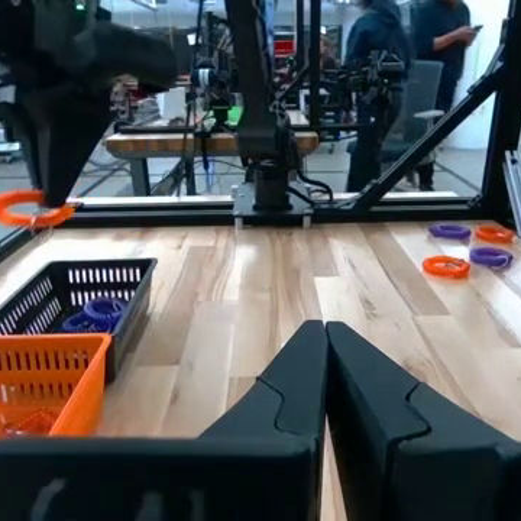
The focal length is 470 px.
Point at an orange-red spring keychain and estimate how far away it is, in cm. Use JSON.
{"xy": [445, 267], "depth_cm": 57.9}
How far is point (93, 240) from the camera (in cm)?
69.7
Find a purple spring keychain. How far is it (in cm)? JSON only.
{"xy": [492, 258], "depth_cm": 60.5}
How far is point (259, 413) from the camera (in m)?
0.064
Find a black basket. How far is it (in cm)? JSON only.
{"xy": [71, 282], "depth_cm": 48.6}
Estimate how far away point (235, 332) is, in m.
0.456
